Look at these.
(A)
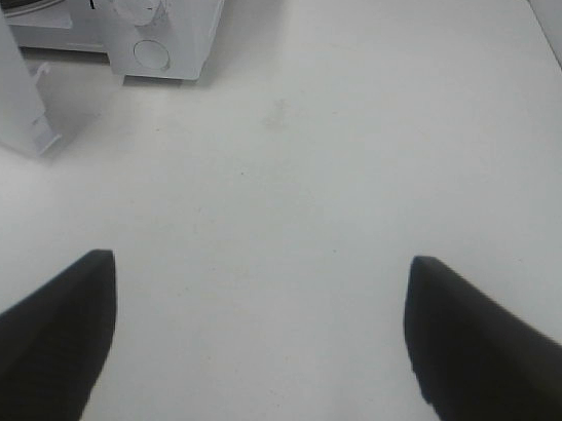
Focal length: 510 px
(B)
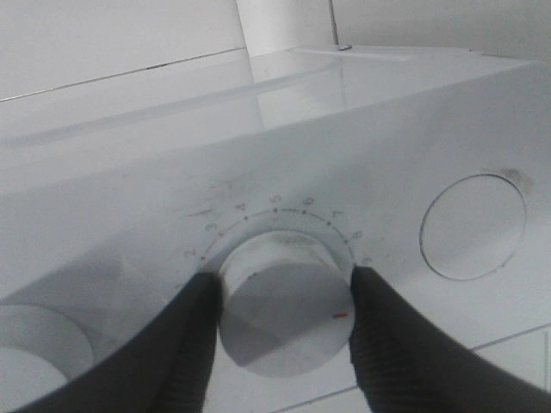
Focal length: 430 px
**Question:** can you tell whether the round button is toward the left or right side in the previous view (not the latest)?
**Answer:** left

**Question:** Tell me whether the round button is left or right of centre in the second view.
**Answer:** right

